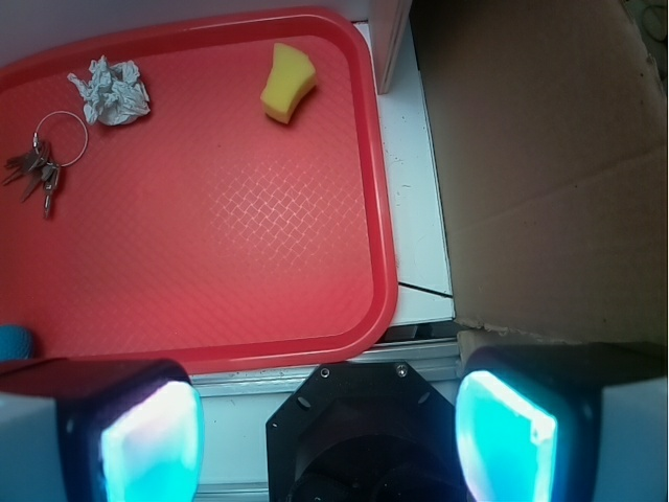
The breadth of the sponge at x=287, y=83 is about 1.4 in.
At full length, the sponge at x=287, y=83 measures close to 2.3 in.
